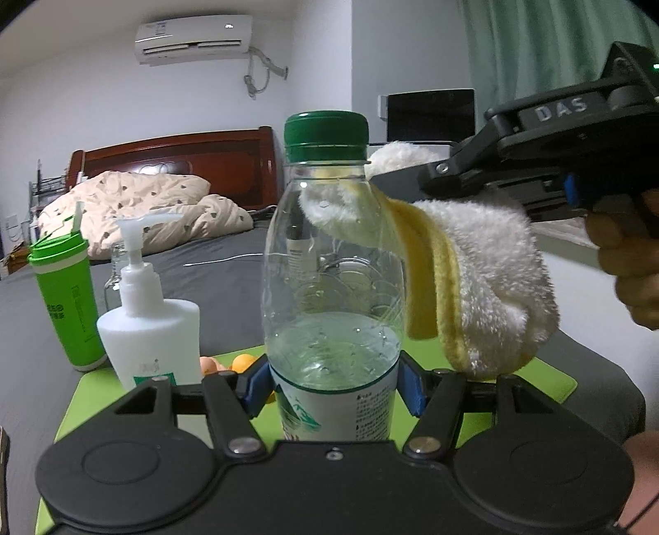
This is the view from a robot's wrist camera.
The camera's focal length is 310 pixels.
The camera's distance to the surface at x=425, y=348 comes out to 360 millimeters.
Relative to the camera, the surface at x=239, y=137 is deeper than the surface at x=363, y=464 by 1733 millimeters.
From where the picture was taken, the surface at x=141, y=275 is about 144 millimeters away.
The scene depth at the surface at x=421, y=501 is 42 millimeters.
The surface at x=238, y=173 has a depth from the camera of 1824 millimeters.
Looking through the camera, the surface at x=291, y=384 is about 108 millimeters away.
